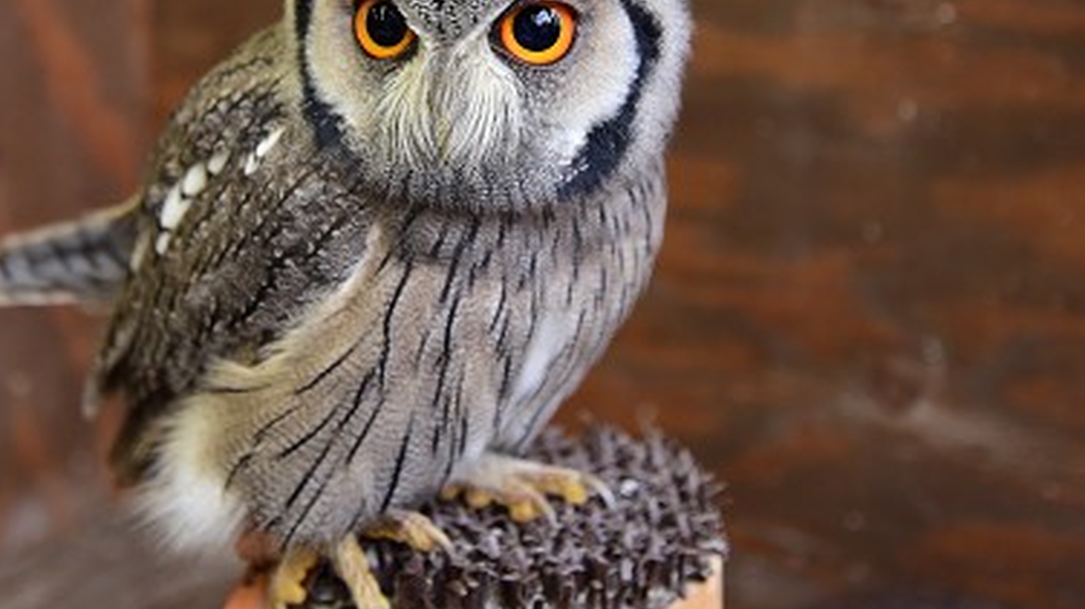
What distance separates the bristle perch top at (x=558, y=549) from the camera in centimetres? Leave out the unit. 56.0
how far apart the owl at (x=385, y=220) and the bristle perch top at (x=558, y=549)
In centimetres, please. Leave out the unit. 7.8
